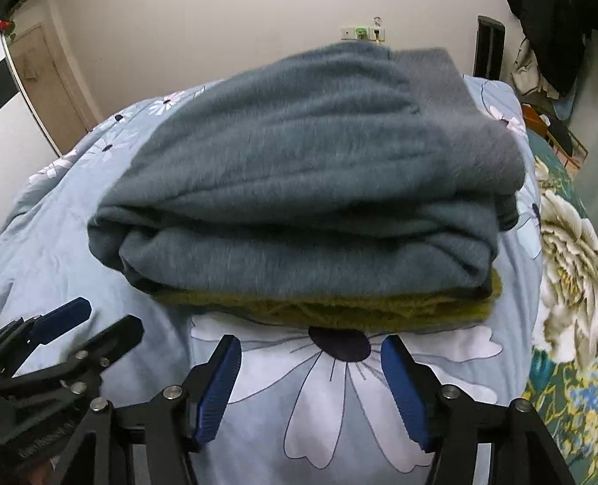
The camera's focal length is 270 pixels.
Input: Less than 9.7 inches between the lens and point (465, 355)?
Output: yes
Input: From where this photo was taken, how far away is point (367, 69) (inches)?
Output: approximately 5.4 inches
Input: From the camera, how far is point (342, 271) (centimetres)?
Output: approximately 12.2 centimetres
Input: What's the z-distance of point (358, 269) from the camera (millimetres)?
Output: approximately 121 millimetres
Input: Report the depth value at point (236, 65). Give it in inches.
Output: approximately 60.1 inches
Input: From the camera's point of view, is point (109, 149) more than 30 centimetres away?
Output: yes
